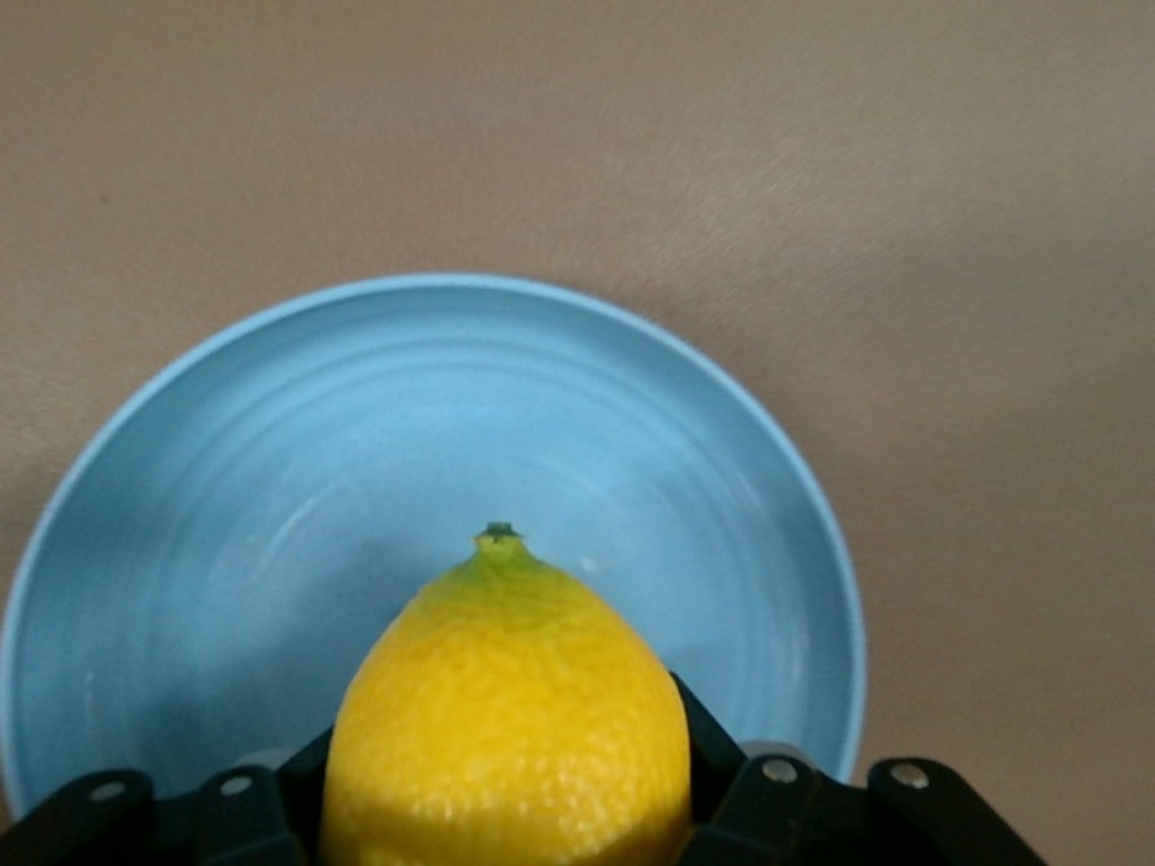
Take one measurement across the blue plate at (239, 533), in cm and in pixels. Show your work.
Physical size ≈ 17.6 cm
Opposite edges: (27, 552), (833, 518)
Size in the image = sqrt((833 - 27)^2 + (552 - 518)^2) = 807 px
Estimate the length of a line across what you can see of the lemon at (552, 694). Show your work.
Physical size ≈ 5.1 cm
Opposite edges: (347, 694), (677, 694)
Size in the image = 677 - 347 = 330 px
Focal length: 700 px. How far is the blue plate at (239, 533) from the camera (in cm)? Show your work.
Depth = focal length * physical size / size in the image = 700 * 17.6 / 807 = 15.3 cm
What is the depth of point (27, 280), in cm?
16.1
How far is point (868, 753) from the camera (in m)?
0.20
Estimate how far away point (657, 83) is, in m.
0.17
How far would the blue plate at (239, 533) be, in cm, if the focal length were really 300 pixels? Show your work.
Depth = focal length * physical size / size in the image = 300 * 17.6 / 807 = 6.5 cm
